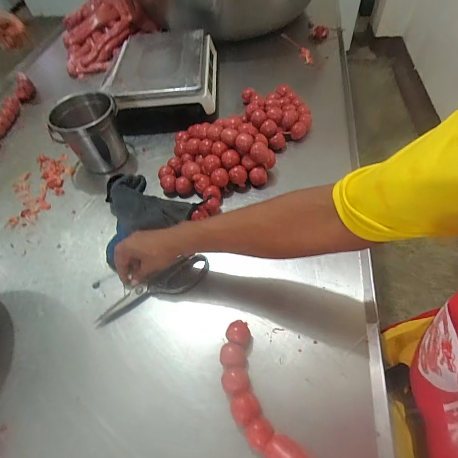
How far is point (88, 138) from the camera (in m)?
0.605
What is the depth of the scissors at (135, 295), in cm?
50.2
